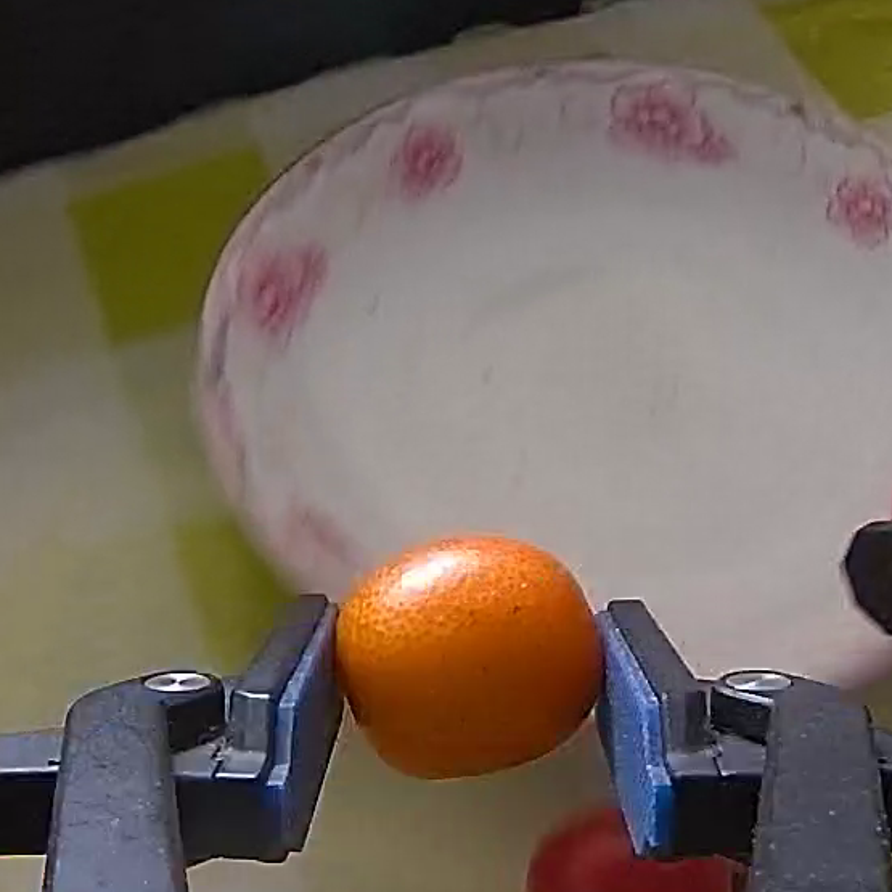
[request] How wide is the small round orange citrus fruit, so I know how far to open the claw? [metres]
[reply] 0.030
